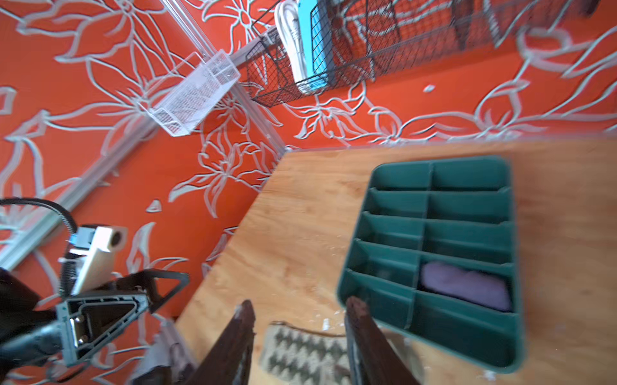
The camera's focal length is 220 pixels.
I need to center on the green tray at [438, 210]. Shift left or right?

right

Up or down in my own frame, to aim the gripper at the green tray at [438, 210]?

down

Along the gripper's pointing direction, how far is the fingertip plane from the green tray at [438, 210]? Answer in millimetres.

303 mm

